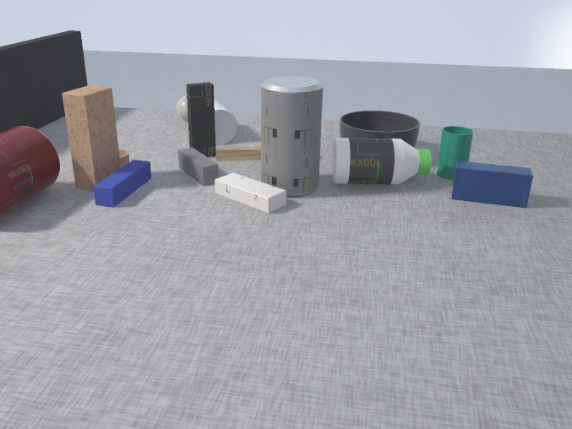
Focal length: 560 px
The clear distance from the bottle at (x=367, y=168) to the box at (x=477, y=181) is 2.6 cm.
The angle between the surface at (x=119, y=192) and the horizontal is 90°.
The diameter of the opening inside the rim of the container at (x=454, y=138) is 3.3 cm.
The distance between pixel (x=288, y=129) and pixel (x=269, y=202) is 7.8 cm.
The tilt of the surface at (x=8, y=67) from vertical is 0°.
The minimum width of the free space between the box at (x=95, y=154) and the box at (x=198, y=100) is 10.6 cm.
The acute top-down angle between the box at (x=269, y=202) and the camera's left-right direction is 40°.
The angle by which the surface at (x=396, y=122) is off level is 86°.
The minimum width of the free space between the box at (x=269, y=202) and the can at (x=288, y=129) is 0.8 cm.
